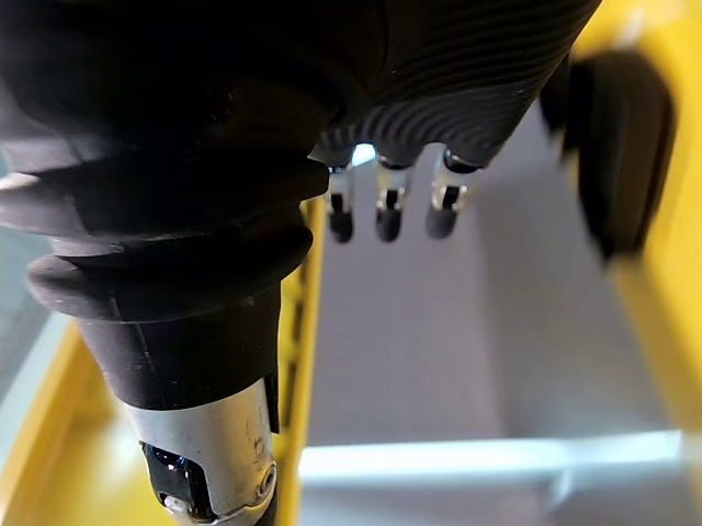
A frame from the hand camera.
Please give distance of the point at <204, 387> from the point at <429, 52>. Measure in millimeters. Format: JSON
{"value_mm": 88}
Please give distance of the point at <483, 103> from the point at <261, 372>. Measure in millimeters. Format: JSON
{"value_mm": 92}
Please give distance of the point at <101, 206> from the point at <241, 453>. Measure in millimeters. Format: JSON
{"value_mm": 73}
